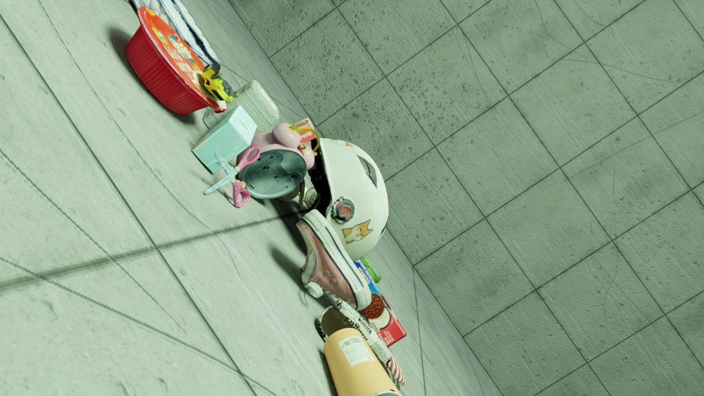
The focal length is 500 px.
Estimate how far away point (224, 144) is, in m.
0.81
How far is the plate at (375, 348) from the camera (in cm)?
89.1
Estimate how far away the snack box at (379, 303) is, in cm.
108.2
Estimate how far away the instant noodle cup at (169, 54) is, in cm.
79.9
